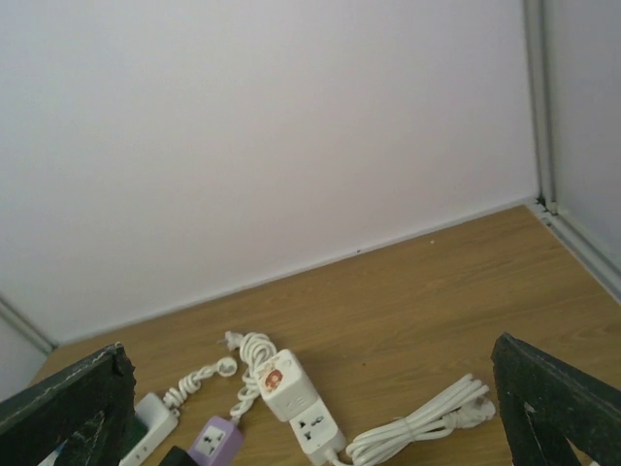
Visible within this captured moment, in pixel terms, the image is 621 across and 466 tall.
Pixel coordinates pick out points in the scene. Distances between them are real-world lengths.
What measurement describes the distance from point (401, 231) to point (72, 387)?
72.9 cm

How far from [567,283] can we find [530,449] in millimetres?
535

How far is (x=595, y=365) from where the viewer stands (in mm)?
423

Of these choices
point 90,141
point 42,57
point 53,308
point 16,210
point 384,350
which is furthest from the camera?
point 53,308

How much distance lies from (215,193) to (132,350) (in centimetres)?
38.0

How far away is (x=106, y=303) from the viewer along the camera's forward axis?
0.874 m

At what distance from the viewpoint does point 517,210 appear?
682mm

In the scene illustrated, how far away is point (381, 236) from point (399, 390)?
344 mm

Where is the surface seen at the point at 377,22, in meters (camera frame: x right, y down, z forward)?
(0.098, -0.315, 0.561)

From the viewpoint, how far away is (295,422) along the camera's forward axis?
47.4cm

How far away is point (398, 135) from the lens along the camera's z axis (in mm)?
655

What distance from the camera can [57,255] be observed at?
2.625 feet

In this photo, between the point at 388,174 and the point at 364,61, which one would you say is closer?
the point at 364,61

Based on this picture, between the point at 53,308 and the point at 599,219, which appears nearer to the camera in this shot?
the point at 599,219

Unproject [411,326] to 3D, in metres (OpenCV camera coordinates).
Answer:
(0.149, 0.138, 0.566)

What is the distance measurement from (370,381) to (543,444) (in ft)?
1.533

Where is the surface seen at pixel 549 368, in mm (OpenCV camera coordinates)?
(47, 27, 74)

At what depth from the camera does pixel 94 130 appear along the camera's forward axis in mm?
650

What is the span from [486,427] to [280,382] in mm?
236

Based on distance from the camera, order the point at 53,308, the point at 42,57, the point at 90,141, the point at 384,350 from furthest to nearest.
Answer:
the point at 53,308 > the point at 90,141 > the point at 42,57 > the point at 384,350

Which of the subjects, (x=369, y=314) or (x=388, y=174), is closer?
(x=369, y=314)

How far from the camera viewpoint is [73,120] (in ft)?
2.102

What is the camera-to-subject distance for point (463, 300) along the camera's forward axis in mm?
568
